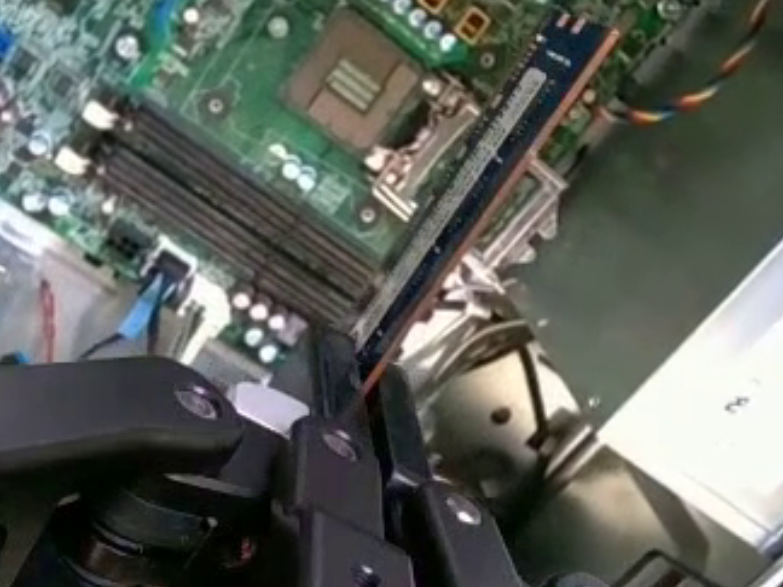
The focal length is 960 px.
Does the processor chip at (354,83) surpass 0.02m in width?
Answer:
Yes.
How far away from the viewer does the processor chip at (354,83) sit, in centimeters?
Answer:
36.9cm.
